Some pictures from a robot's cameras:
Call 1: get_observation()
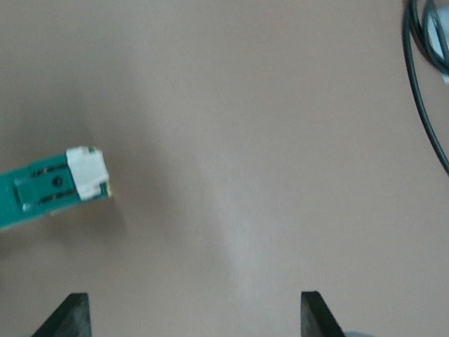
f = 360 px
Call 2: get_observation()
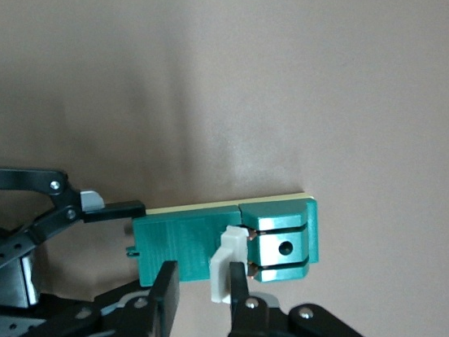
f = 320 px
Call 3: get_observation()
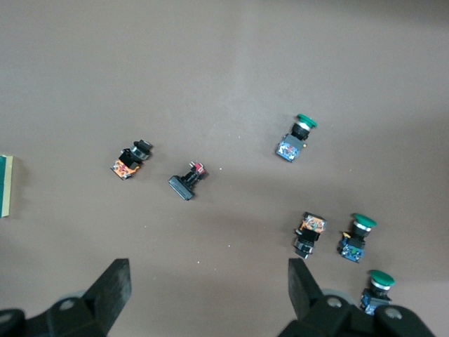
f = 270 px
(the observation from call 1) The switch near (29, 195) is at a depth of 11.6 inches.
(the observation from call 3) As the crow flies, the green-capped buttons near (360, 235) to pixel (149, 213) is 15.1 inches.
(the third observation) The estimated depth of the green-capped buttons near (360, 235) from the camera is 18.4 inches.
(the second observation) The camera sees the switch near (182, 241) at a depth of 7.8 inches.
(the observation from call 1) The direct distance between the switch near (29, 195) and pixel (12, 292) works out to 3.9 inches.
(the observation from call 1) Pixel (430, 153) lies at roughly 14.9 inches from the camera.
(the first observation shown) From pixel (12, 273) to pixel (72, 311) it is 9.3 inches.
